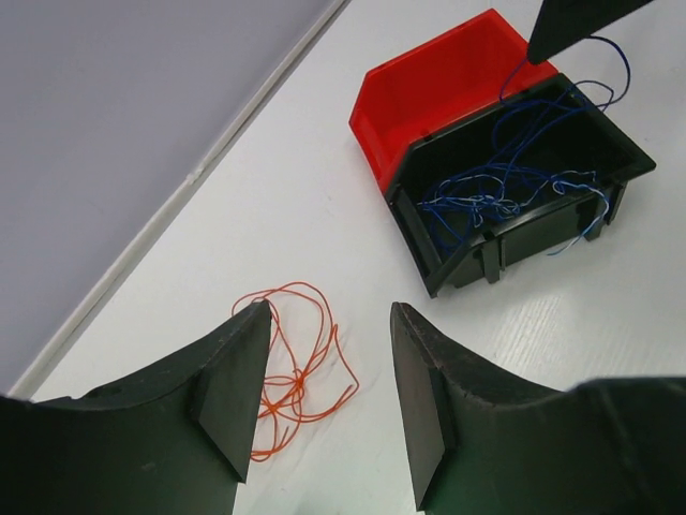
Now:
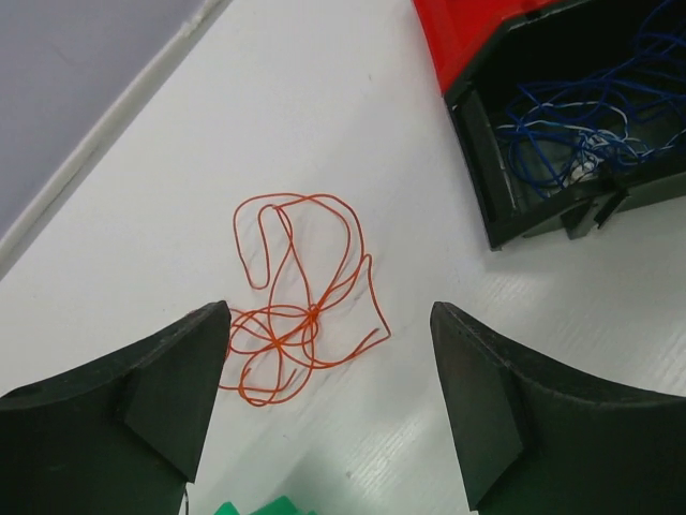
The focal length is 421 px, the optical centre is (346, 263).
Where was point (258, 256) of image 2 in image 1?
hidden
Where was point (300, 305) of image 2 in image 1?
[289, 374]
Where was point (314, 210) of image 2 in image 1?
[295, 300]
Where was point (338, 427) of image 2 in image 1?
[326, 474]
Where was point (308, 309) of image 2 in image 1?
[295, 377]
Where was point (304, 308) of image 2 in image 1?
[292, 376]
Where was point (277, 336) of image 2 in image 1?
[272, 402]
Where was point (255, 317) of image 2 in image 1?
hidden
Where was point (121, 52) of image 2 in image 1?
[141, 200]
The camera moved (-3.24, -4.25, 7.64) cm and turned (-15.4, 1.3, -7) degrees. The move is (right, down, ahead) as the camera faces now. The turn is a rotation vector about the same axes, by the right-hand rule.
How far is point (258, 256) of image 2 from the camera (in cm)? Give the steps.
In image 1: hidden, so can't triangulate
Depth by eye ≈ 33.9 cm
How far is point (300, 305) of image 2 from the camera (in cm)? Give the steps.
In image 1: (289, 374)
Lens distortion: small
Corrected for the turn = (289, 374) rotated by (15.4, -1.3, 7) degrees = (275, 251)
Parallax in y = 251 − 305 = -54 px
Pixels from centre = 251 − 263 = -12 px
Depth = (focal length × move down − pixels from centre × move ahead) / parallax = (421 × (-4.25) − (-12) × 7.64) / (-54) = (-1789.25 − (-91.68)) / (-54) = -1697.57 / (-54) = 31.4 cm
